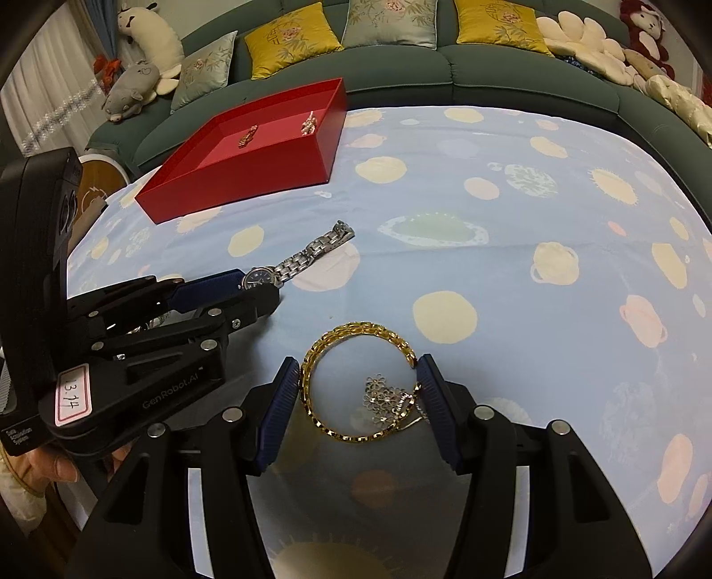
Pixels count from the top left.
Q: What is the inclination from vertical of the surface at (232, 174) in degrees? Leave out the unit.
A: 1
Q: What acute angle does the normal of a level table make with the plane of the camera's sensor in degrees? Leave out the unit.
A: 54
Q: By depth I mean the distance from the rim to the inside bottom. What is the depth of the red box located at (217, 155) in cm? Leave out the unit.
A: 4.8
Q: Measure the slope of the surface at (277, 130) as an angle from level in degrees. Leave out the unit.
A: 1
